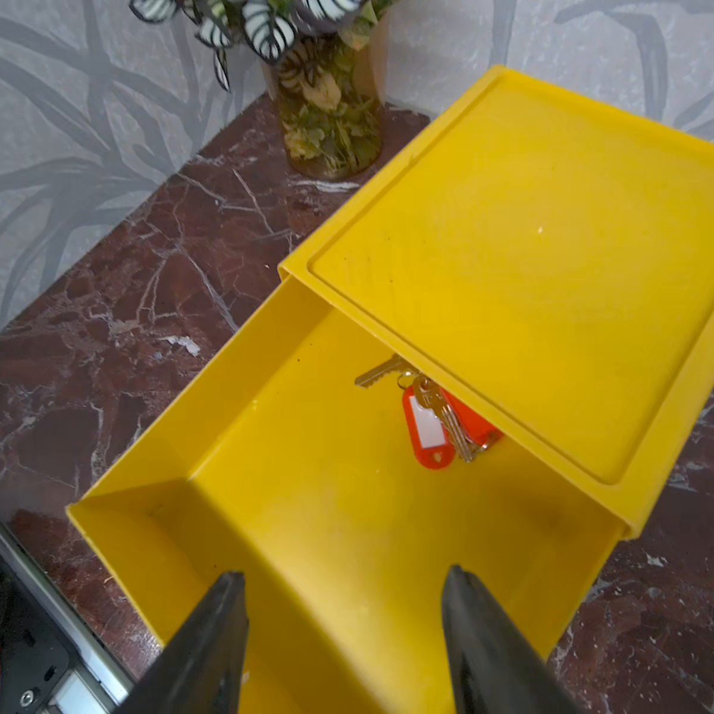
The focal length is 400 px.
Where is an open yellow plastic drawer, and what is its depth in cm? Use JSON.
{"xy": [342, 526], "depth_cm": 22.3}
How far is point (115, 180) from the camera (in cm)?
60.2
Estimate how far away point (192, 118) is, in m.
0.660
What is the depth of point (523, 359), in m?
0.177
